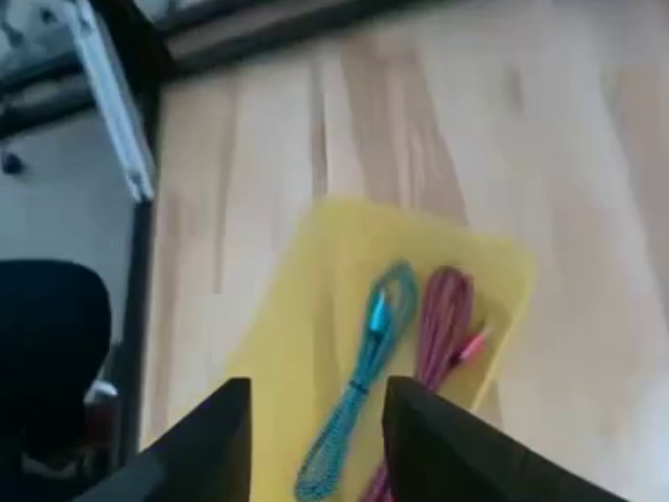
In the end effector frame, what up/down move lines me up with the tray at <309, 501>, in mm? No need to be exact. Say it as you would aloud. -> Down by one hundred sixty-two millimetres.
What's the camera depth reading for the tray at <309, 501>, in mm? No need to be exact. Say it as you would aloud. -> Three hundred twenty-one millimetres.
